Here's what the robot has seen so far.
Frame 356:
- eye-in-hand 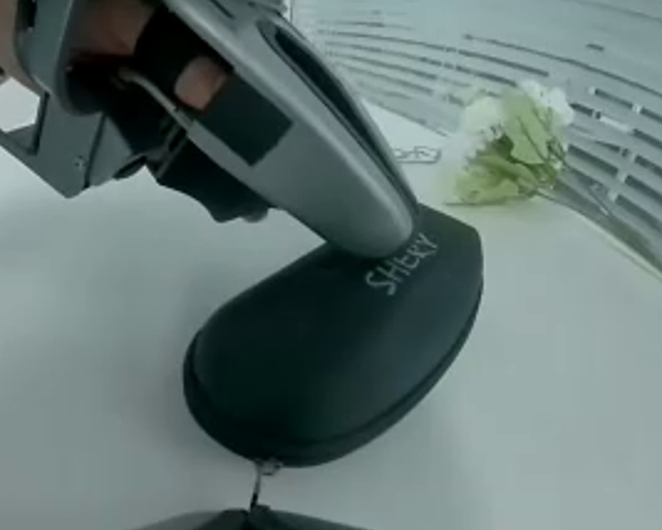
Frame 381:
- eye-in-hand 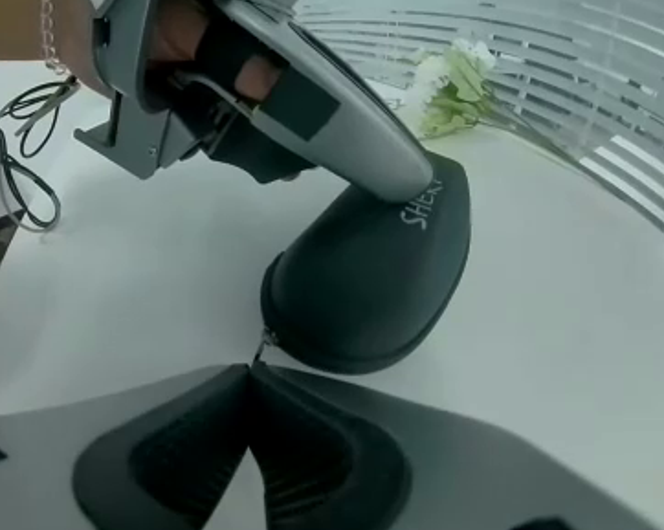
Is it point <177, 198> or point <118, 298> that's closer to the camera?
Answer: point <118, 298>
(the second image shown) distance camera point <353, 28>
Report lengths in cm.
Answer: 51.8 cm
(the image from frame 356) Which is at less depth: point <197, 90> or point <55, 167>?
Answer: point <197, 90>
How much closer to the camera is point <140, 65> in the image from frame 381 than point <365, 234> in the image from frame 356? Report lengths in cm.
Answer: 6.4 cm
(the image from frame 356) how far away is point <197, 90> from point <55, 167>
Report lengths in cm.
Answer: 8.0 cm
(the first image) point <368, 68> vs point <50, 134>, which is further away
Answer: point <368, 68>
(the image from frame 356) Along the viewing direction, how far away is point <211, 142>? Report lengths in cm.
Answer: 11.1 cm
